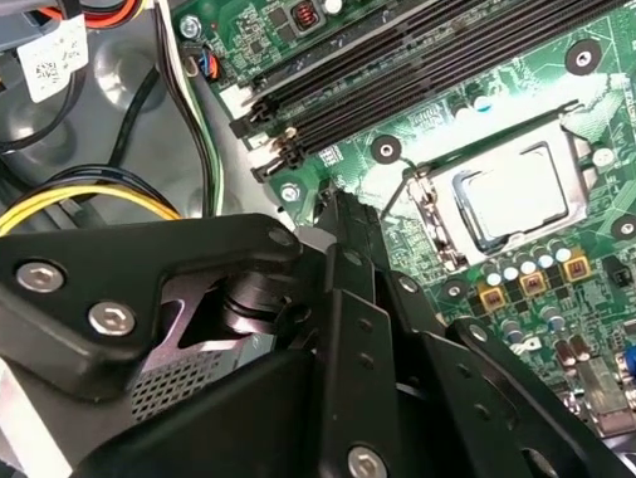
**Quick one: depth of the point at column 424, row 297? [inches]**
5.0 inches

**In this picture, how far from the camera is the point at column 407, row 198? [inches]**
8.2 inches

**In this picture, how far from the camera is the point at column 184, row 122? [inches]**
8.3 inches

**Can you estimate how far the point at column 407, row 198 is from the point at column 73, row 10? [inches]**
5.4 inches

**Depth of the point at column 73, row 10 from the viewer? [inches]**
4.7 inches

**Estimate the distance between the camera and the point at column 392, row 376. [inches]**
3.3 inches

